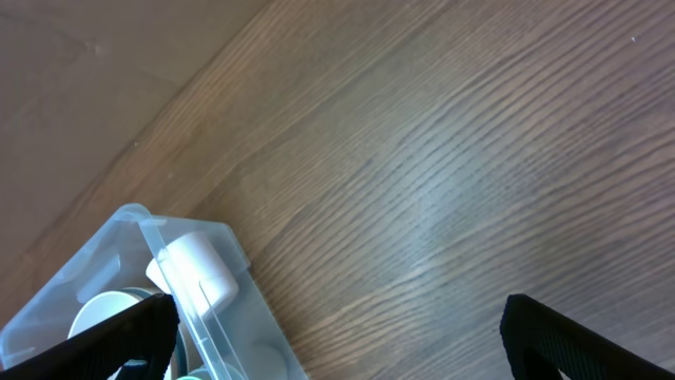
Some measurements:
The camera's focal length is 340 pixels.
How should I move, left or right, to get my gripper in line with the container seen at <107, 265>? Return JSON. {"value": "left"}
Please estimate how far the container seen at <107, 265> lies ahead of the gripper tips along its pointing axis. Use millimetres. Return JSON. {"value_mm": 241}
